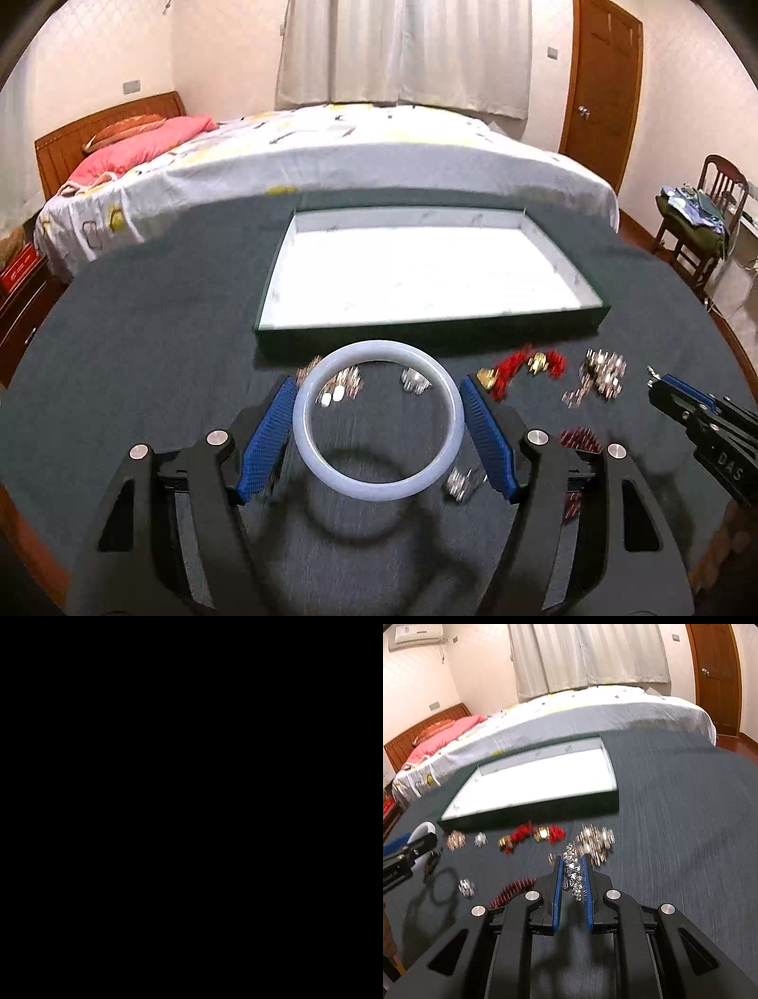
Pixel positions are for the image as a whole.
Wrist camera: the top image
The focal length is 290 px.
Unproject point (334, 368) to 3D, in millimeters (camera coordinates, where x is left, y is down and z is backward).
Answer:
(19, 27, -123)

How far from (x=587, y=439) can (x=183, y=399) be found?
1.014 ft

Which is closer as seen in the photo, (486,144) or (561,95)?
(486,144)

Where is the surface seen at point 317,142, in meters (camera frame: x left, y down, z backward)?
(0.132, -0.347, -0.544)

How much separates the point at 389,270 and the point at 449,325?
117 mm

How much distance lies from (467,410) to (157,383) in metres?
0.245

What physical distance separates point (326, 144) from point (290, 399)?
1.865ft

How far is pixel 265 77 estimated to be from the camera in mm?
1399

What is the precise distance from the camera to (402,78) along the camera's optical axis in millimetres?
1418

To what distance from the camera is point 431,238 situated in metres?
0.359

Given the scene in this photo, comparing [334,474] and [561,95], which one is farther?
[561,95]

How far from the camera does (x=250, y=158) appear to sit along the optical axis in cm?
53.5

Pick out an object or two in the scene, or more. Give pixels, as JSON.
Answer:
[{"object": "pale blue-white bangle", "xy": [380, 349]}, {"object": "chair", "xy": [685, 226]}]

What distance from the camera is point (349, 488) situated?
0.090 meters

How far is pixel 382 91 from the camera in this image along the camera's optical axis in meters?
1.448

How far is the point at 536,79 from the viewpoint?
1342mm

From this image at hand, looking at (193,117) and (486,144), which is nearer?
(486,144)

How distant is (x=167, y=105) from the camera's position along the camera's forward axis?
1257 millimetres
